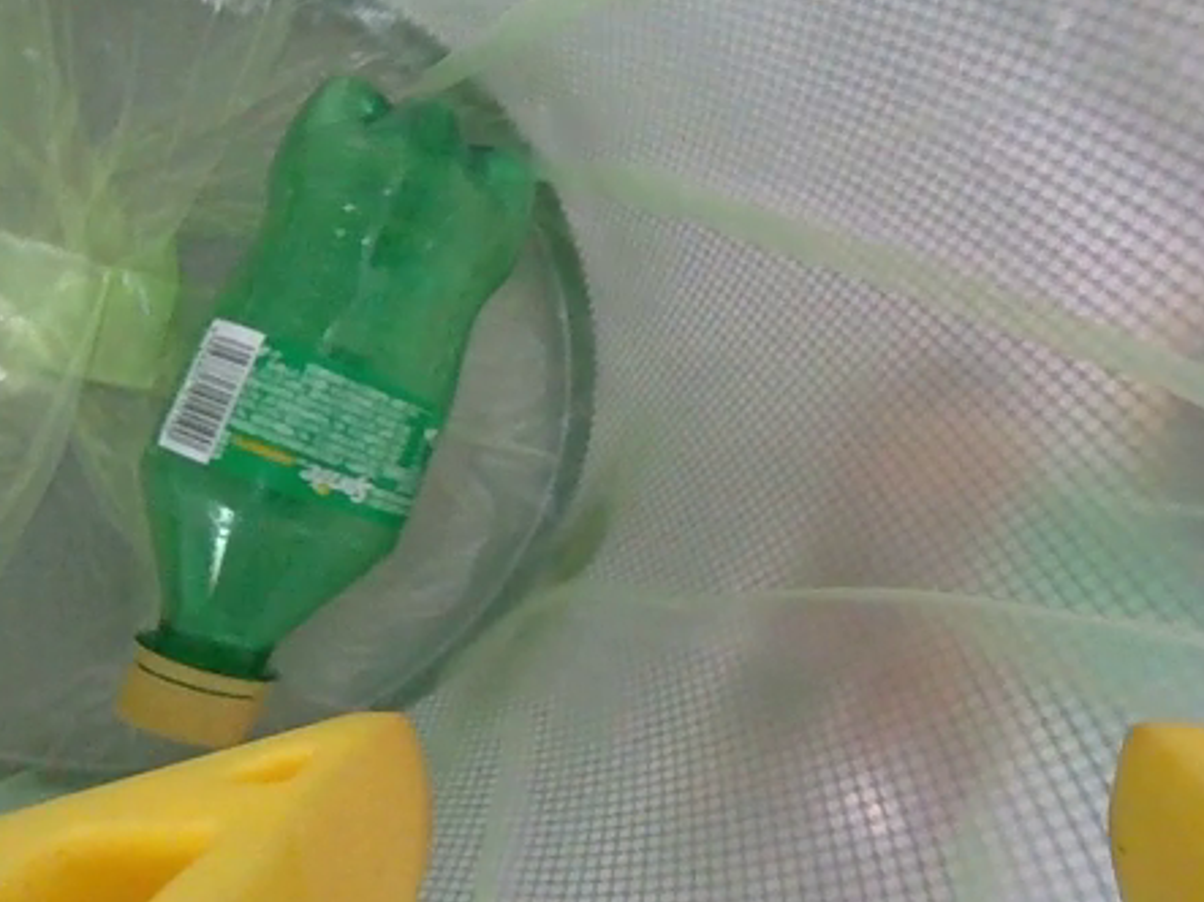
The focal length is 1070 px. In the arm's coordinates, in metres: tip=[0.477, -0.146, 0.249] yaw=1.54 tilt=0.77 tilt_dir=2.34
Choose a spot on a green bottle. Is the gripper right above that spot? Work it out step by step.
Green bottle: pixel (284, 465)
Spot straight below the gripper: (349, 572)
Offset right in the image ~ -0.015 m
Offset up in the image ~ 0.024 m
Image right, in the arm's axes = (cos(yaw), sin(yaw)) = (cos(1.54), sin(1.54)) = (0.031, 1.000)
Image up, in the arm's axes = (-sin(yaw), cos(yaw)) = (-1.000, 0.031)
Move = offset right * image right + offset up * image up = -0.015 * (0.031, 1.000) + 0.024 * (-1.000, 0.031) = (-0.024, -0.014) m
New position = tip + move = (0.477, -0.146) + (-0.024, -0.014) = (0.453, -0.160) m
Length of the move = sqrt((-0.024)**2 + (-0.014)**2) = 0.028 m
Lined up (within 0.02 m)? 0.028 >= 0.02, so no
